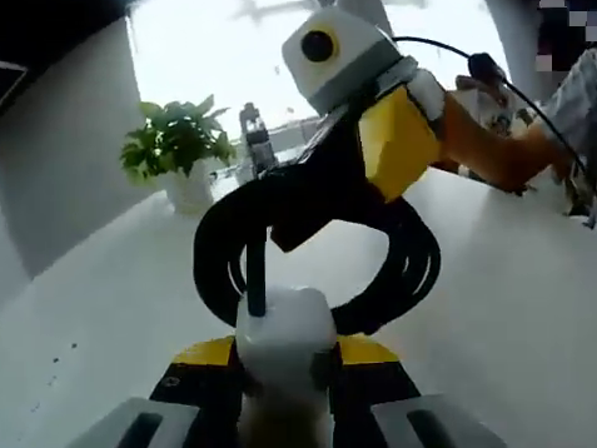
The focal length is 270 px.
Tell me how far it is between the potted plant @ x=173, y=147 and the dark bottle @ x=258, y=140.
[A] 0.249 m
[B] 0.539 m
A

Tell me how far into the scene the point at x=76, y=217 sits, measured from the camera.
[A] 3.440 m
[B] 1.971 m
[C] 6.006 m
B

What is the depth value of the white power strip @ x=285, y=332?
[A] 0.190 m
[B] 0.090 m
B

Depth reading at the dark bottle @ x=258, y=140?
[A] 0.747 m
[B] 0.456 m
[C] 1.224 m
A

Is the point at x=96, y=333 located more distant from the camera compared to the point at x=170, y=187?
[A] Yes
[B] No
B

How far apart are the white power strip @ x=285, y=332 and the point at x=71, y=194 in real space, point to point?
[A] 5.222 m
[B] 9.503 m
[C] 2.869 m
C

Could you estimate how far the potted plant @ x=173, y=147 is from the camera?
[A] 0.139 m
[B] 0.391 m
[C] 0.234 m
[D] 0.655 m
D

